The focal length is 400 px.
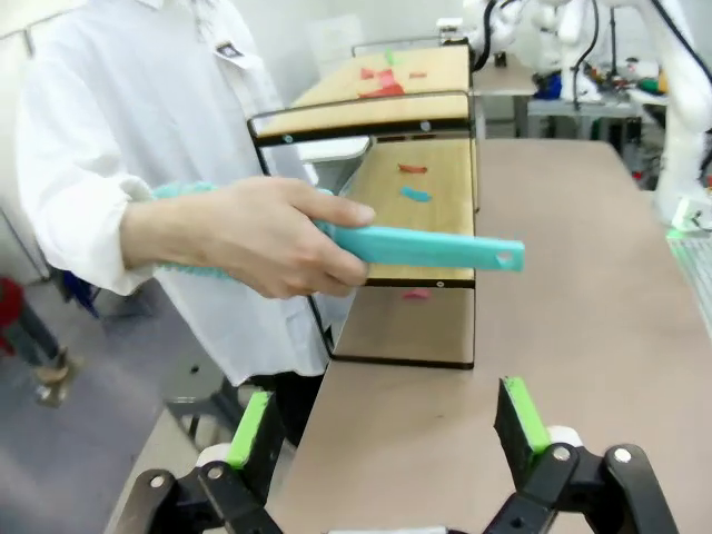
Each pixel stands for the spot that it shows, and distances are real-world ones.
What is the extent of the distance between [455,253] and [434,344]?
0.323 m

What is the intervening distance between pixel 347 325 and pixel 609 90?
2.128m

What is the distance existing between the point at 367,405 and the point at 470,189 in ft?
1.094

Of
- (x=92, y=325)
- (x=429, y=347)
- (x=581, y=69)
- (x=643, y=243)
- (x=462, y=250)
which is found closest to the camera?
(x=462, y=250)

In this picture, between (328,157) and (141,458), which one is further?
(141,458)

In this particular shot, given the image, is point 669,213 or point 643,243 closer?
point 643,243

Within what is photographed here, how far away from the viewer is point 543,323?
1.822 ft

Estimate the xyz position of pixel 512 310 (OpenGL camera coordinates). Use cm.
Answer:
(23.0, -5.6, -58.6)

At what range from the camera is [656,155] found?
2465 mm

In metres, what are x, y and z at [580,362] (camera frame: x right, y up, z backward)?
(0.300, -0.121, -0.490)

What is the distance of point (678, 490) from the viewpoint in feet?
1.028

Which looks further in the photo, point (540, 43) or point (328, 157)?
point (540, 43)

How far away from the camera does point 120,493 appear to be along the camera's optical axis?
1.262m

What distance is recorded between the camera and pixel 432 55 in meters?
0.538

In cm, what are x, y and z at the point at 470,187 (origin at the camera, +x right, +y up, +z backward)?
(15.9, 12.7, -56.9)

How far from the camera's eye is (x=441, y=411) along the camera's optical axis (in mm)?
484

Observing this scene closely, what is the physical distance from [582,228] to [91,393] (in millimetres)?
2176

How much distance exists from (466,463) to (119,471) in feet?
5.207

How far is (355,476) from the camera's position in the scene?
436mm

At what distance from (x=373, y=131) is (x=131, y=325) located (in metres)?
2.202

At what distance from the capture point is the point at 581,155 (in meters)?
0.940

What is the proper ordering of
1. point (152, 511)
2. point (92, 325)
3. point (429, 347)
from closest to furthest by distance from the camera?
1. point (152, 511)
2. point (429, 347)
3. point (92, 325)

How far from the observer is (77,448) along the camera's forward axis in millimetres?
1433
